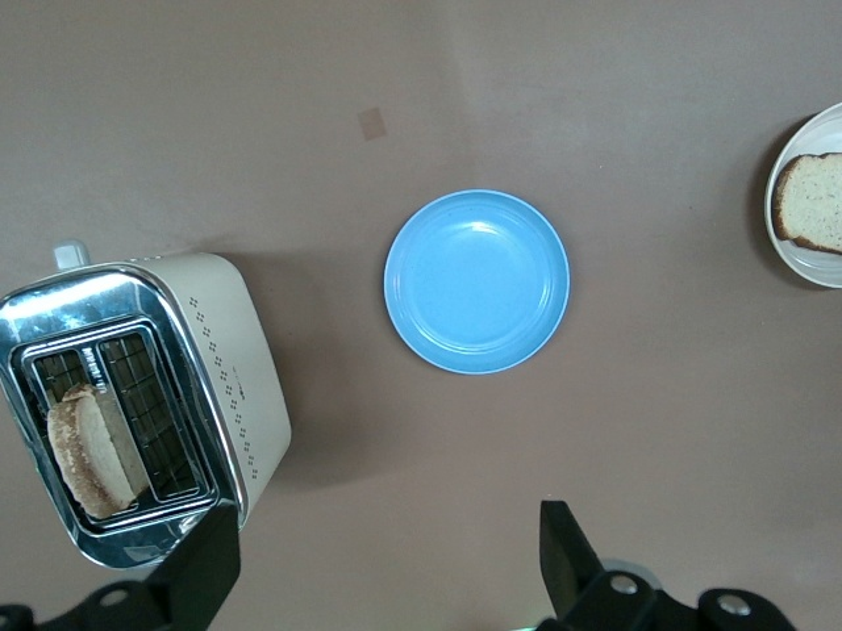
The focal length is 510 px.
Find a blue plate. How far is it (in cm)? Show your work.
Position in the image: (478, 272)
Edges: (384, 281), (569, 281)
Size in the image = 569 - 384 = 185 px
Real size ≈ 19.9 cm
Distance from the camera = focal length * real size / size in the image = 510 * 19.9 / 185 = 54.9 cm
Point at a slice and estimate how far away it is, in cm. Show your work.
Position in the image: (808, 187)
Edges: (807, 155), (807, 247)
Size in the image = 247 - 155 = 92 px
Real size ≈ 9.9 cm
Distance from the camera = focal length * real size / size in the image = 510 * 9.9 / 92 = 54.9 cm
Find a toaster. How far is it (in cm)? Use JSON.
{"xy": [159, 331], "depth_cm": 38.9}
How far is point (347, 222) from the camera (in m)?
0.55
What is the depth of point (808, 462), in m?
0.62
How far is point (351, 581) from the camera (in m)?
0.64
